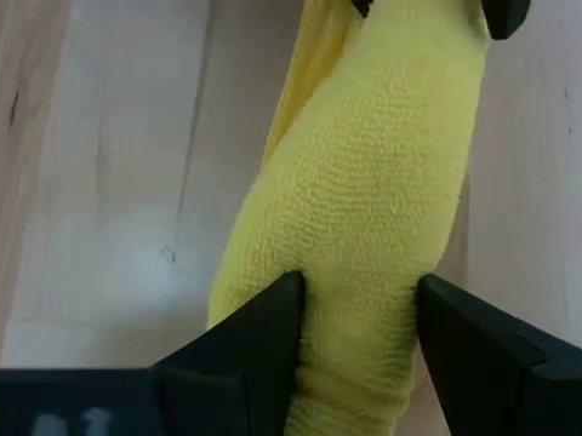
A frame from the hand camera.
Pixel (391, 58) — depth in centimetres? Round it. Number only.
10
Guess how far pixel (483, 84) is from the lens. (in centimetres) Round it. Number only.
11
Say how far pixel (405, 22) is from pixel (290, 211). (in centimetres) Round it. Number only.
6
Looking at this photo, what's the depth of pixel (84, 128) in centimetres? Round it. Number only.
11
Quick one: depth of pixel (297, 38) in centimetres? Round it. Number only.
11
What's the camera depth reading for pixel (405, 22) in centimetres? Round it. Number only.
10
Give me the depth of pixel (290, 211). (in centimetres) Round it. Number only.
9
